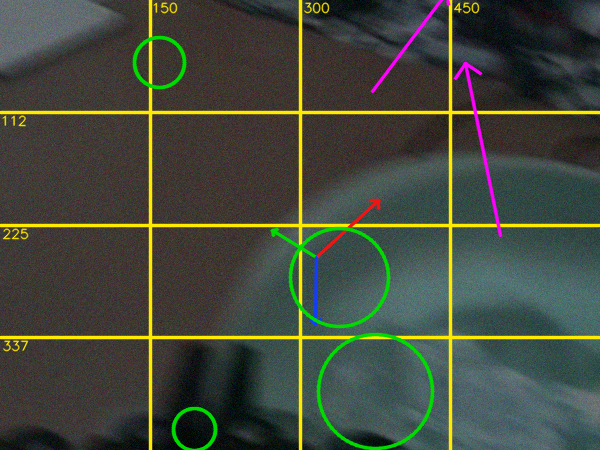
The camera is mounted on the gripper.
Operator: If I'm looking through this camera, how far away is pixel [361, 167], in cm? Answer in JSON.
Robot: {"answer_cm": 57.1}
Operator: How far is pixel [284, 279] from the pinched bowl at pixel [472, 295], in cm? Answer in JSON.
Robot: {"answer_cm": 5.7}
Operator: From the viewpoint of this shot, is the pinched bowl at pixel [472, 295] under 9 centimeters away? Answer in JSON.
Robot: {"answer": false}
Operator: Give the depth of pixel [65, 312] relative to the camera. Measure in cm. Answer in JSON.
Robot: {"answer_cm": 47.3}
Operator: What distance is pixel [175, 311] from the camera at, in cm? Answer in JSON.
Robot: {"answer_cm": 46.4}
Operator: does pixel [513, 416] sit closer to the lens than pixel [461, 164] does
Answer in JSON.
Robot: {"answer": false}
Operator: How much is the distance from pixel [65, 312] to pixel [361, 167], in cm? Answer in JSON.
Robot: {"answer_cm": 27.0}
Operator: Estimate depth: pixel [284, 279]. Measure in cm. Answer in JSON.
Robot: {"answer_cm": 17.7}
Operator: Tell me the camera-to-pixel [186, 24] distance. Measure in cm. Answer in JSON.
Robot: {"answer_cm": 87.1}
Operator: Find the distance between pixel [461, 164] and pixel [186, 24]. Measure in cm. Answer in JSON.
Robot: {"answer_cm": 78.5}
